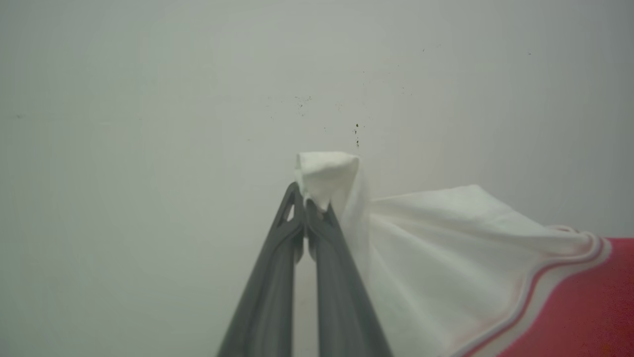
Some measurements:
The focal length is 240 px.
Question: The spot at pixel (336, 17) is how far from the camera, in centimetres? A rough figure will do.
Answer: around 45 cm

